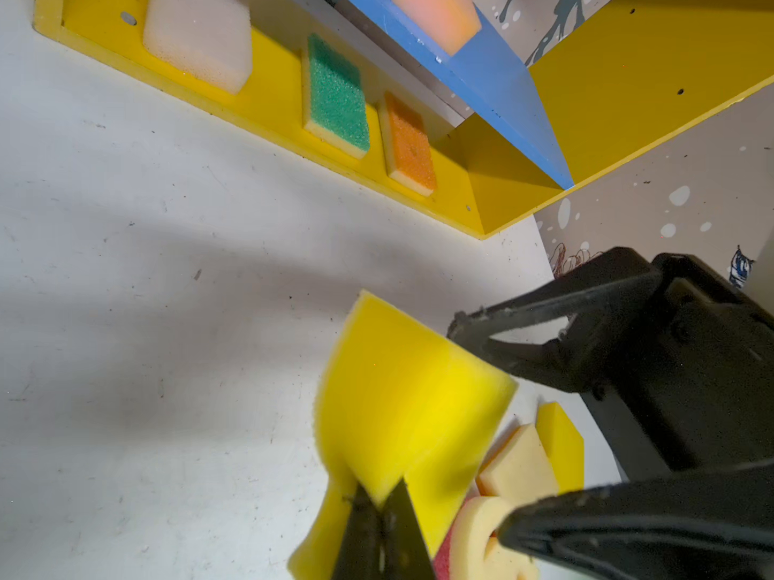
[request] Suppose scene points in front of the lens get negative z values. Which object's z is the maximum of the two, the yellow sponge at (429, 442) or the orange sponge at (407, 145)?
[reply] the yellow sponge
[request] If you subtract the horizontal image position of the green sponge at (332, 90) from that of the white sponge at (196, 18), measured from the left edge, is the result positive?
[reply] no
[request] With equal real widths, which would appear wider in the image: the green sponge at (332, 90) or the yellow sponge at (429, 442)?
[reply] the yellow sponge
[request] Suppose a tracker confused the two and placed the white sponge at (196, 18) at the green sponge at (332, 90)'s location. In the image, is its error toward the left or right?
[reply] right
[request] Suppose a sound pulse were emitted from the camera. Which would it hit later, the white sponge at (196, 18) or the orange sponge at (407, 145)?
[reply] the orange sponge
